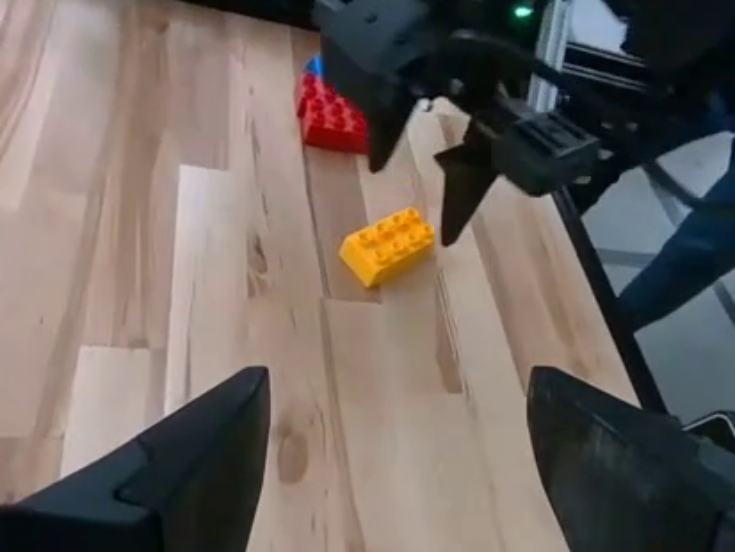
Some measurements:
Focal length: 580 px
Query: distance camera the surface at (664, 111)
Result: About 68.8 centimeters.
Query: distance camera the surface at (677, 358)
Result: About 180.8 centimeters.
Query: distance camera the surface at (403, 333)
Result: About 36.8 centimeters.
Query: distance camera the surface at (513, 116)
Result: About 29.2 centimeters.
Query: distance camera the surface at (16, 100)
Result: About 37.4 centimeters.
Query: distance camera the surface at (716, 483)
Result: About 6.4 centimeters.
